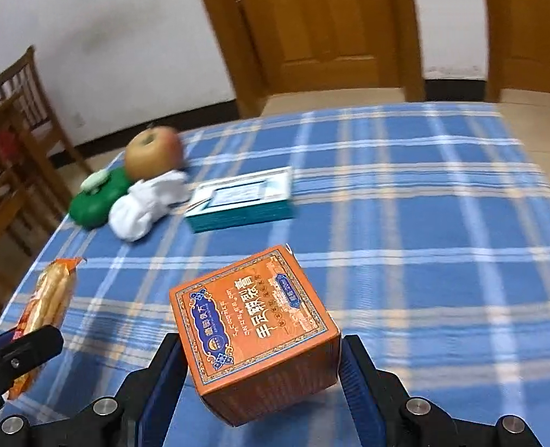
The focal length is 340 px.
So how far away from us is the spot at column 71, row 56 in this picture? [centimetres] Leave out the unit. 157.2
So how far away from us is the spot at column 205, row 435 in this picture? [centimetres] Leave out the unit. 15.3
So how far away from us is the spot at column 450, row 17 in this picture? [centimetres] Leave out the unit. 119.8
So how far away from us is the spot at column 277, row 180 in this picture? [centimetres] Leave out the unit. 27.8
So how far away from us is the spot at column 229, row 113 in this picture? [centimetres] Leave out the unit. 179.7
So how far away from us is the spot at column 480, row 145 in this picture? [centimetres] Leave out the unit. 28.6
